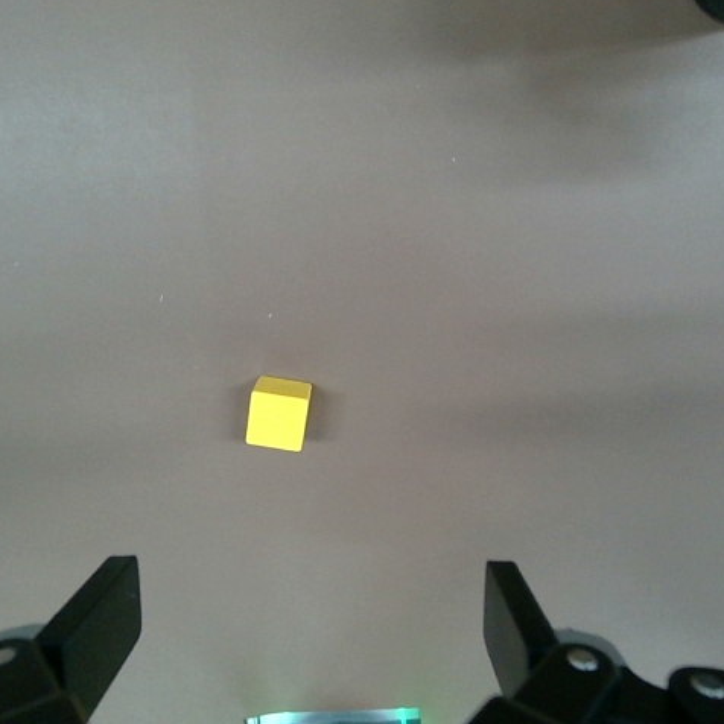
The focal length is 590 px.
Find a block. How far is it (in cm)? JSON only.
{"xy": [280, 400], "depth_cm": 49.8}
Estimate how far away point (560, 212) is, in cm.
51.0
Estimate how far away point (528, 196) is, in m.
0.51
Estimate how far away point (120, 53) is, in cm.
47.5
